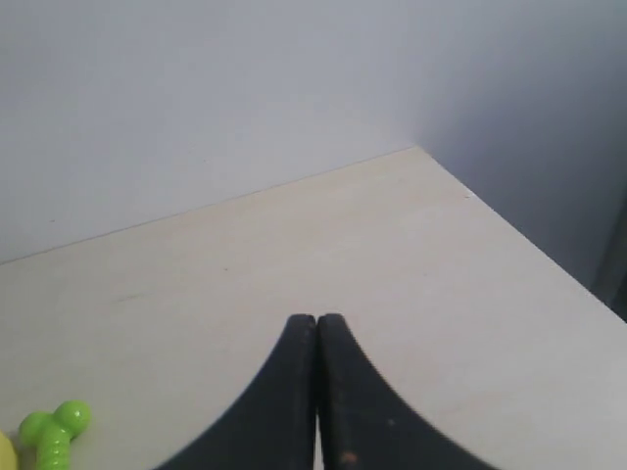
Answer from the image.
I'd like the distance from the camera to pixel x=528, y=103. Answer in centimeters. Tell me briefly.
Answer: 80.4 cm from the camera.
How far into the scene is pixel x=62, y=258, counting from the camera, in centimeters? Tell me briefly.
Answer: It's 63.4 cm away.
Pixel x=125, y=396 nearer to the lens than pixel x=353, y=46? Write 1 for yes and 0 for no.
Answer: 1
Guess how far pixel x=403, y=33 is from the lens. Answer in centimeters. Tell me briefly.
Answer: It's roughly 64.2 cm from the lens.
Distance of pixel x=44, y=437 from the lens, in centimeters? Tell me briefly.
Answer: Around 41.2 cm.
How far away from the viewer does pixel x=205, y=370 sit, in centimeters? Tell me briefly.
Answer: Pixel x=205, y=370 sits about 48.2 cm away.
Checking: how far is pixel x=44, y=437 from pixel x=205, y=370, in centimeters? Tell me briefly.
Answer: Somewhere around 14.3 cm.
